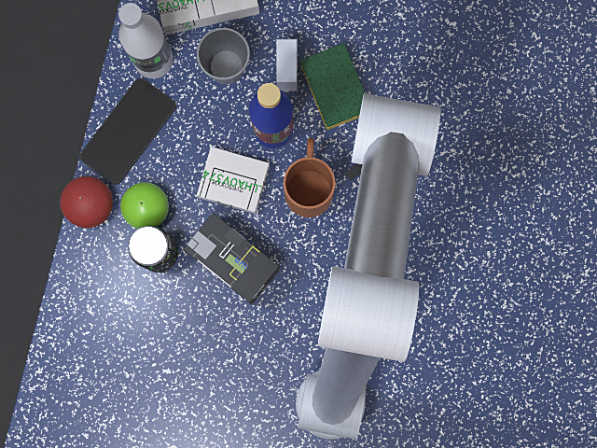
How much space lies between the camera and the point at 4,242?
259.2 centimetres

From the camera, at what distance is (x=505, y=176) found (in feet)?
5.452

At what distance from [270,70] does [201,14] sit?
0.432 ft

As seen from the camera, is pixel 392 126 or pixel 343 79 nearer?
pixel 392 126

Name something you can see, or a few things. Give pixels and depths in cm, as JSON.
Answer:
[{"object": "box", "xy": [232, 259], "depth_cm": 157.2}]

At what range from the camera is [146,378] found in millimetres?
1631

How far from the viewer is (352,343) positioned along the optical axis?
1019mm

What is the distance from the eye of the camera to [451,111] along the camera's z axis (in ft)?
5.488

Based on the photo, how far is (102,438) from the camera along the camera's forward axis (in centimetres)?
162.1

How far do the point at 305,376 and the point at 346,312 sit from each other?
25.25 inches

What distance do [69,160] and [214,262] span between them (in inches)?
44.93

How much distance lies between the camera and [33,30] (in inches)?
104.22

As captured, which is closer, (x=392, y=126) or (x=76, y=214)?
(x=392, y=126)

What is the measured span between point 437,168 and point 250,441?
490mm

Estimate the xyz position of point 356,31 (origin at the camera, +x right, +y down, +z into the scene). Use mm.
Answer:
(89, -293, 1687)

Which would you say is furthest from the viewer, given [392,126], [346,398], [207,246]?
[207,246]

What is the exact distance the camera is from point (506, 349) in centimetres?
163.4

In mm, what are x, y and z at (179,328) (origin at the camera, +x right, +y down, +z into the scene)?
(-176, 154, 1639)
